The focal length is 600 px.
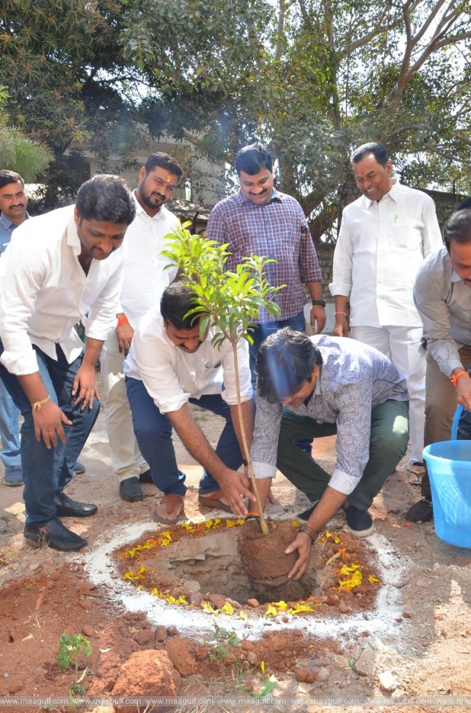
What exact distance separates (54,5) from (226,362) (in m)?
5.76

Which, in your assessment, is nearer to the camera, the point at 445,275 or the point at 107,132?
the point at 445,275

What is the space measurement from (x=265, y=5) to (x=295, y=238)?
17.9ft

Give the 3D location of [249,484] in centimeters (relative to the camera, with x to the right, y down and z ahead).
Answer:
(7, 67, 314)

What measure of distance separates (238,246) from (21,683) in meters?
2.81

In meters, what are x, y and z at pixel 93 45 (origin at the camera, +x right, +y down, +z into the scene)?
(-1.82, -3.97, 7.69)

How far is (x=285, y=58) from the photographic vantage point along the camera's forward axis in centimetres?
963

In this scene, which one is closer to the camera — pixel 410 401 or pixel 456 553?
pixel 456 553

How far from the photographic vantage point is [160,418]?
3391 millimetres

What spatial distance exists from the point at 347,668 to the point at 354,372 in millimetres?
1248

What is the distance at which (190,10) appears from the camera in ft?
23.8

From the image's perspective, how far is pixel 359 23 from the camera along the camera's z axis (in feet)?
33.0

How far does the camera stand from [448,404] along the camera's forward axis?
11.3ft

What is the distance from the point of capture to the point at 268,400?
2.72 metres

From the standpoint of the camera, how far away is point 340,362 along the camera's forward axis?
2.87 m

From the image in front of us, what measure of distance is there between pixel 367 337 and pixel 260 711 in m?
2.67

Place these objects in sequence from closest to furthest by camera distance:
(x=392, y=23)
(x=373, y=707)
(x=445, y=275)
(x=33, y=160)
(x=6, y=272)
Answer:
1. (x=373, y=707)
2. (x=6, y=272)
3. (x=445, y=275)
4. (x=33, y=160)
5. (x=392, y=23)

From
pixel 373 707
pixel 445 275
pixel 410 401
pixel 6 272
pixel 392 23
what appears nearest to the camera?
pixel 373 707

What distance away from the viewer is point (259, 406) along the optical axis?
3.08m

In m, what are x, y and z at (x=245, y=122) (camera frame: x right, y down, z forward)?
(0.14, -3.31, 8.52)

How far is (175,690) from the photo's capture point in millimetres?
2088

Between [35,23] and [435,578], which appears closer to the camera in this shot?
[435,578]

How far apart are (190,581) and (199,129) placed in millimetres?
7038
